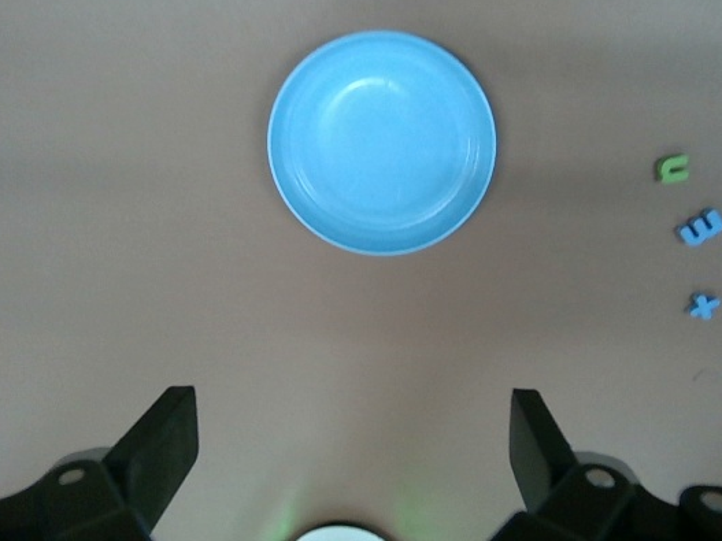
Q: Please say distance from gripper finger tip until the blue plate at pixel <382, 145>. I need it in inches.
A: 13.6 inches in a straight line.
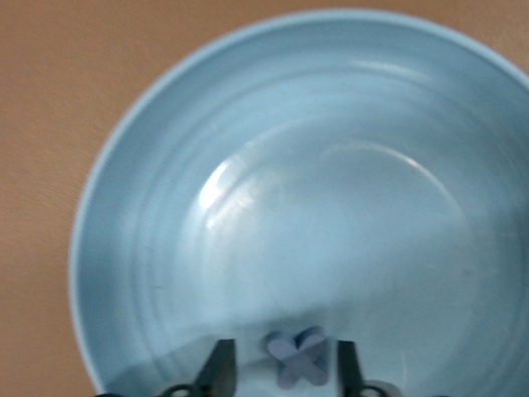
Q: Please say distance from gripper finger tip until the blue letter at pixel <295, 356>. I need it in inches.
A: 0.4 inches in a straight line.
